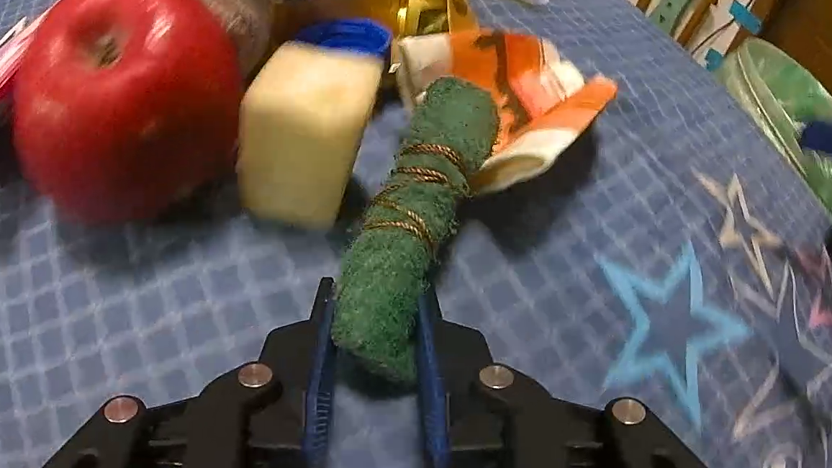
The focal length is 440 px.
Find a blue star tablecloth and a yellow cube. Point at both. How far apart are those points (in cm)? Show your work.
Blue star tablecloth: at (16, 337), depth: about 10.2 cm
Yellow cube: at (304, 136), depth: about 11.3 cm
Difference in the image plane: about 11.8 cm
Depth difference = 11.3 - 10.2 = 1.1 cm
Straight-line distance = sqrt(difference in the image plane^2 + depth difference^2) = sqrt(11.8^2 + 1.1^2) = 11.9 cm
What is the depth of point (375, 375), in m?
0.115
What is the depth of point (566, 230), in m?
0.153
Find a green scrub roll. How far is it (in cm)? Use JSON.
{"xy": [411, 225], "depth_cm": 11.7}
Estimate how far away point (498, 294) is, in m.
0.135
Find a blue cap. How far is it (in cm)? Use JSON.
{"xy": [344, 35], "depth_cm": 17.2}
